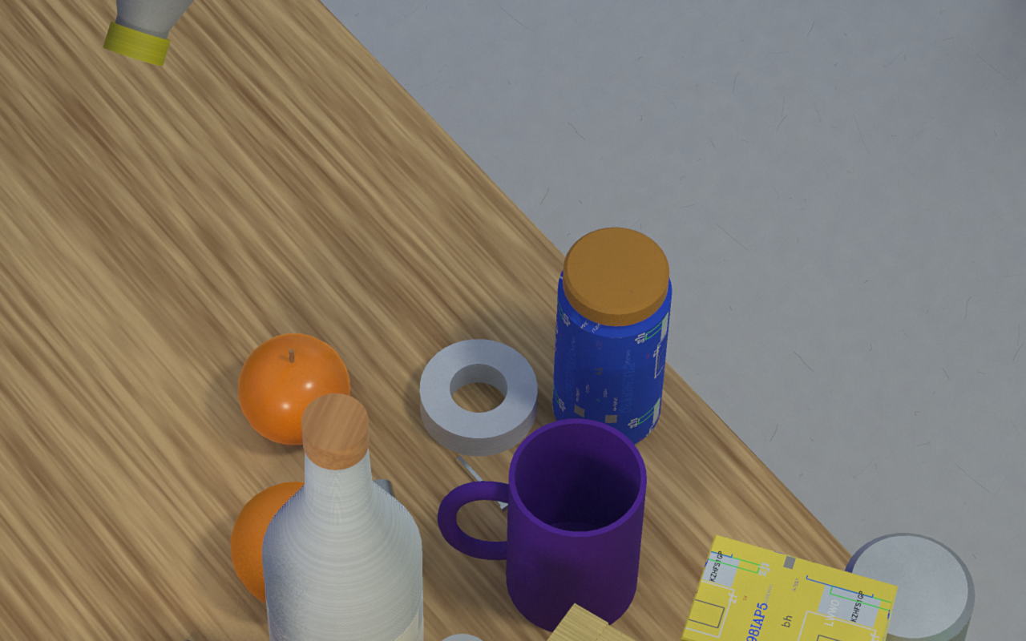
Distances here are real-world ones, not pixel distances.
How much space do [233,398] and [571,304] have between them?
0.223 meters

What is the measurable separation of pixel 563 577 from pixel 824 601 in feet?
0.609

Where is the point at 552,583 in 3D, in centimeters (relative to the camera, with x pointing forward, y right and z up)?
(171.6, 2.1, -13.6)

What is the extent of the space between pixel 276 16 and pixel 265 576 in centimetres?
52.2

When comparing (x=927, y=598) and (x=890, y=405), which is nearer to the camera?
(x=927, y=598)

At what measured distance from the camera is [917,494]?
264.6 centimetres

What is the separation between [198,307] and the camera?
73.69 inches

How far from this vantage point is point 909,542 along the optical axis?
1652 mm

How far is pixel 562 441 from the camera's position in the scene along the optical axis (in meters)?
1.723

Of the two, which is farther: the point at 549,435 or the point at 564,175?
the point at 564,175

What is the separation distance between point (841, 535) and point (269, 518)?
981mm

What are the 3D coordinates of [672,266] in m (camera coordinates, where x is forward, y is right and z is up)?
(2.766, 0.133, 0.045)

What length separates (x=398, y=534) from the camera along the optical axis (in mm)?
1549

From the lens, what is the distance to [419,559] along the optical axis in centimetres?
156.8

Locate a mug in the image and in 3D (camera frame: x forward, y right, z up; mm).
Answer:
[568,496], at (1771, 30, -94)

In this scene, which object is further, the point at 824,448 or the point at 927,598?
the point at 824,448

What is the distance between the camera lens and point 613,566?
1.709m

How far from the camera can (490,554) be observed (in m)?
1.754
